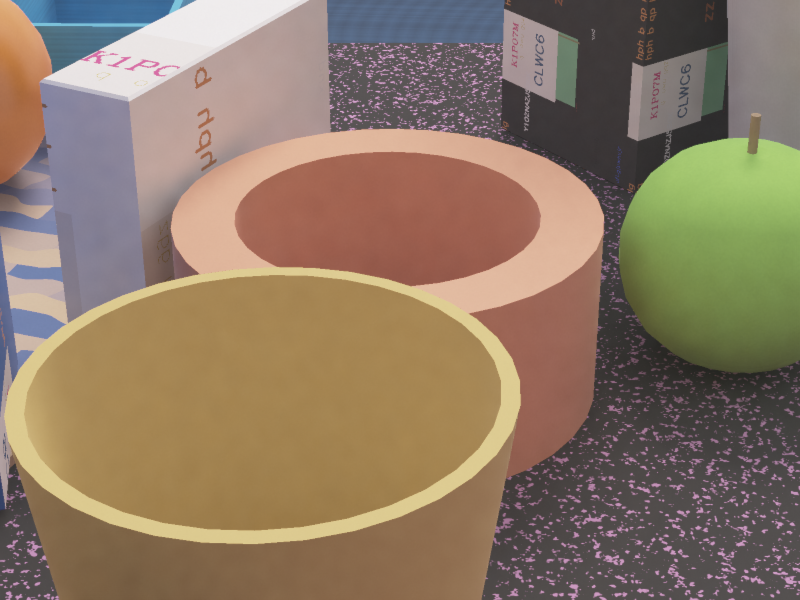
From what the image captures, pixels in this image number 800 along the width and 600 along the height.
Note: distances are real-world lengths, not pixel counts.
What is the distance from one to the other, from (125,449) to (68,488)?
5.4 cm

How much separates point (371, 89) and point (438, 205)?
0.172 m

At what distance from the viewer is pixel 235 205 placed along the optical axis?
16.24 inches

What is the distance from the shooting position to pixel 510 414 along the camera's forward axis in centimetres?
25.3

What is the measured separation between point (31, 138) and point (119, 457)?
0.785 ft

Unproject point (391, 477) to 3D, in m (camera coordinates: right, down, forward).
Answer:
(-0.002, 0.032, 0.300)

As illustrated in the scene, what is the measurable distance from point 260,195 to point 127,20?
241 millimetres

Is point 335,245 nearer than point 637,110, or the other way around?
point 335,245

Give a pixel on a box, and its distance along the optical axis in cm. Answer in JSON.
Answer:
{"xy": [171, 129], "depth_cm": 41.5}

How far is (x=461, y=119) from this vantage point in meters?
0.583

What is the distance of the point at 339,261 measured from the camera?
0.454 m

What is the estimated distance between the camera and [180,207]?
41.2 centimetres

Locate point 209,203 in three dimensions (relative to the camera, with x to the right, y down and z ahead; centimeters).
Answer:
(-4.8, -2.4, 41.4)

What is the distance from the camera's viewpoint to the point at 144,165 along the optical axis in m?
0.408

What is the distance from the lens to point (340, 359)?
0.297 m

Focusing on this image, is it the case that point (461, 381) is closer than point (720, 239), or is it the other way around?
point (461, 381)

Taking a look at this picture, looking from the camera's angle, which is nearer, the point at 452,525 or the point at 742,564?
the point at 452,525

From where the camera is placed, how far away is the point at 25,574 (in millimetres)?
361
